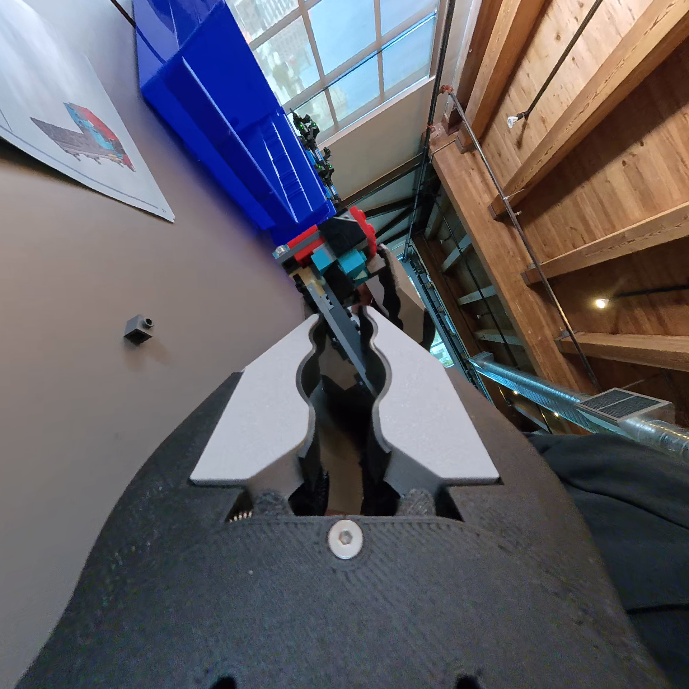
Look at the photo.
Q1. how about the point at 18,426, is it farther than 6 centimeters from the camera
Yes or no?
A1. Yes

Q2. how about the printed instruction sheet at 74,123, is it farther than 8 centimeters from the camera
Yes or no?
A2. Yes

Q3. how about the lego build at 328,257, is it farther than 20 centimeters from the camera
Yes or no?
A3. No

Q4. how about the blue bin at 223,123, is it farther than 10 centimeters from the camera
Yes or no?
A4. Yes

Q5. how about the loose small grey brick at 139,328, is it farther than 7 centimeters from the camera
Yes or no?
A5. Yes

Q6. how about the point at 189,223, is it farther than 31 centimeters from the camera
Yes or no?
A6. No

